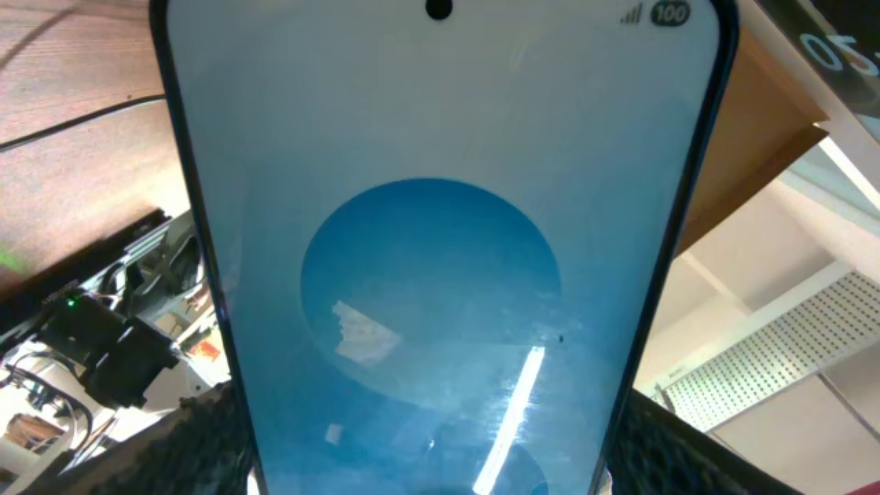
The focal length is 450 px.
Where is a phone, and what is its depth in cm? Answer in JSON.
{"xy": [442, 146], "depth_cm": 6.8}
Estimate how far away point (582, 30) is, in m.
0.061
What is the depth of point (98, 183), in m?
0.436
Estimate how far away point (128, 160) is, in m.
0.455
